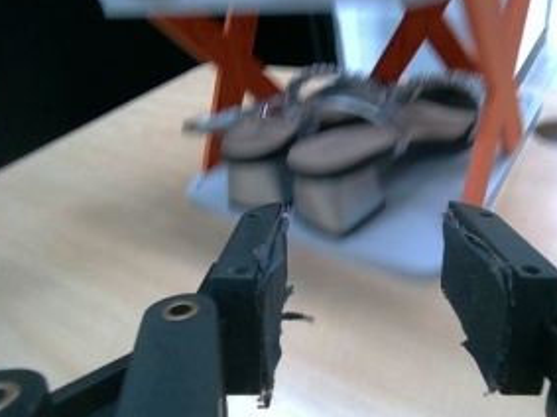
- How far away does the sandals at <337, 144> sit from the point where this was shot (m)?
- 0.283 m
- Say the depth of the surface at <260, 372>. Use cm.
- 7.8 cm
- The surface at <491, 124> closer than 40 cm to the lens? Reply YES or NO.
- YES
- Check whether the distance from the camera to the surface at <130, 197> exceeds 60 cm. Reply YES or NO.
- NO
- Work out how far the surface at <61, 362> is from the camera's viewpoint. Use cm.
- 27.5 cm
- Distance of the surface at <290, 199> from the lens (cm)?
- 31.9 cm
